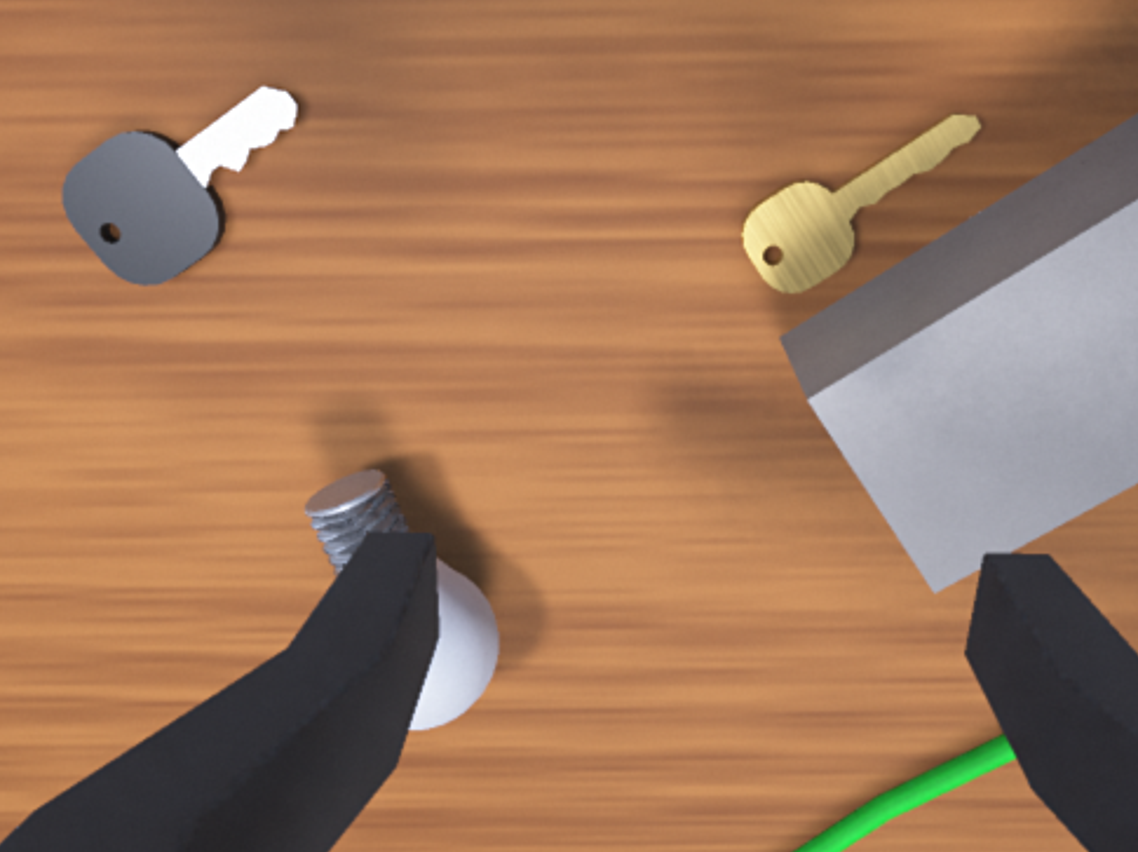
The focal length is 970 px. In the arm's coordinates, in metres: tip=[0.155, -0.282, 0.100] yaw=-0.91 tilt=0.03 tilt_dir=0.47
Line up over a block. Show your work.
Block: pixel (1080, 336)
Going straight down, the gripper lands at: (680, 383)
Error right in the picture ≈ 0.062 m
Error up in the picture ≈ 0.023 m
Picture right, in the arm's axes = (cos(yaw), sin(yaw)) = (cos(-0.91), sin(-0.91)) = (0.614, -0.790)
Picture up, in the arm's axes = (-sin(yaw), cos(yaw)) = (0.790, 0.614)
Move = error right · picture right + error up · picture up = 0.062 · (0.614, -0.790) + 0.023 · (0.790, 0.614) = (0.056, -0.035) m
Goal = tip + move = (0.155, -0.282) + (0.056, -0.035) = (0.211, -0.317) m
Length of the move = √(0.056² + (-0.035)²) = 0.066 m
Lined up to begin with (within 0.02 m)? 0.066 ≥ 0.02, so no
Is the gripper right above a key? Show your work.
Key: pixel (827, 214)
Going straight down, the gripper lands at: (680, 383)
Error right in the picture ≈ 0.025 m
Error up in the picture ≈ 0.036 m
Picture right, in the arm's axes = (cos(yaw), sin(yaw)) = (cos(-0.91), sin(-0.91)) = (0.614, -0.790)
Picture up, in the arm's axes = (-sin(yaw), cos(yaw)) = (0.790, 0.614)
Move = error right · picture right + error up · picture up = 0.025 · (0.614, -0.790) + 0.036 · (0.790, 0.614) = (0.044, 0.002) m
Goal = tip + move = (0.155, -0.282) + (0.044, 0.002) = (0.199, -0.280) m
Length of the move = √(0.044² + 0.002²) = 0.044 m
Lined up (within 0.02 m)? 0.044 ≥ 0.02, so no
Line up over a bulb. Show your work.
Bulb: pixel (458, 597)
Going straight down, the gripper lands at: (680, 383)
Error right in the picture ≈ -0.043 m
Error up in the picture ≈ -0.040 m
Picture right, in the arm's axes = (cos(yaw), sin(yaw)) = (cos(-0.91), sin(-0.91)) = (0.614, -0.790)
Picture up, in the arm's axes = (-sin(yaw), cos(yaw)) = (0.790, 0.614)
Move = error right · picture right + error up · picture up = -0.043 · (0.614, -0.790) + (-0.040) · (0.790, 0.614) = (-0.058, 0.009) m
Goal = tip + move = (0.155, -0.282) + (-0.058, 0.009) = (0.097, -0.273) m
Length of the move = √((-0.058)² + 0.009²) = 0.059 m
Lined up to begin with (within 0.02 m)? 0.059 ≥ 0.02, so no
